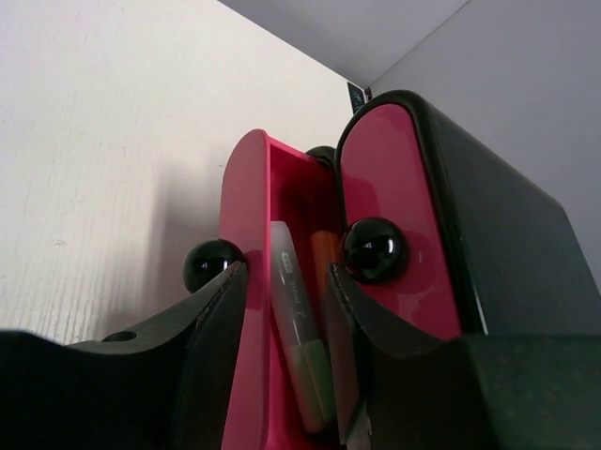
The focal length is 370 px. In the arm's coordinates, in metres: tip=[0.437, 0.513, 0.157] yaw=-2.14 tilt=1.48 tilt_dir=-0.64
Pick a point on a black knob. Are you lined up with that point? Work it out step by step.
Black knob: pixel (374, 248)
Going straight down, the gripper lands at: (260, 284)
Error right in the picture ~ 0.030 m
Error up in the picture ~ 0.012 m
Picture right, in the arm's axes = (cos(yaw), sin(yaw)) = (cos(-2.14), sin(-2.14)) = (-0.539, -0.842)
Picture up, in the arm's axes = (-sin(yaw), cos(yaw)) = (0.842, -0.539)
Move = error right * picture right + error up * picture up = 0.030 * (-0.539, -0.842) + 0.012 * (0.842, -0.539) = (-0.006, -0.032) m
Goal = tip + move = (0.437, 0.513) + (-0.006, -0.032) = (0.431, 0.481) m
Length of the move = sqrt((-0.006)**2 + (-0.032)**2) = 0.033 m
Lined up (within 0.02 m)? 0.033 >= 0.02, so no
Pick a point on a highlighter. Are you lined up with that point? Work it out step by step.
Highlighter: pixel (299, 328)
Going straight down, the gripper lands at: (260, 284)
Error right in the picture ~ 0.038 m
Error up in the picture ~ -0.007 m
Picture right, in the arm's axes = (cos(yaw), sin(yaw)) = (cos(-2.14), sin(-2.14)) = (-0.539, -0.842)
Picture up, in the arm's axes = (-sin(yaw), cos(yaw)) = (0.842, -0.539)
Move = error right * picture right + error up * picture up = 0.038 * (-0.539, -0.842) + (-0.007) * (0.842, -0.539) = (-0.026, -0.028) m
Goal = tip + move = (0.437, 0.513) + (-0.026, -0.028) = (0.411, 0.485) m
Length of the move = sqrt((-0.026)**2 + (-0.028)**2) = 0.038 m
Lined up (within 0.02 m)? 0.038 >= 0.02, so no
